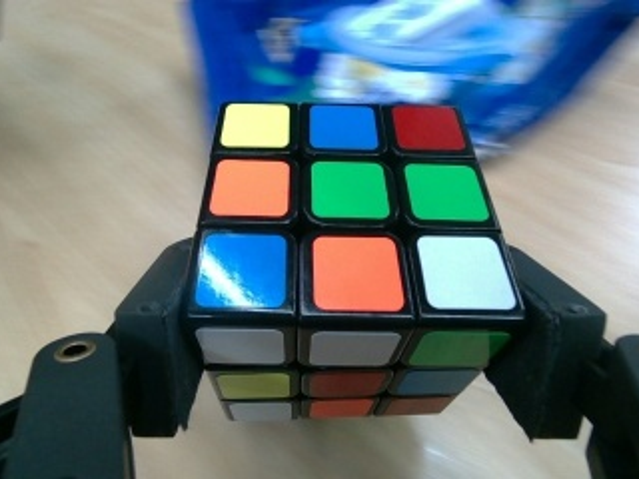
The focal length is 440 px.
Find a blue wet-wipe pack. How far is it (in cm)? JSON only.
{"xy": [496, 56], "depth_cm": 19.3}
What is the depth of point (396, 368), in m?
0.076
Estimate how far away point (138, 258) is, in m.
0.172
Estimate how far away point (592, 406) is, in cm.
6.3
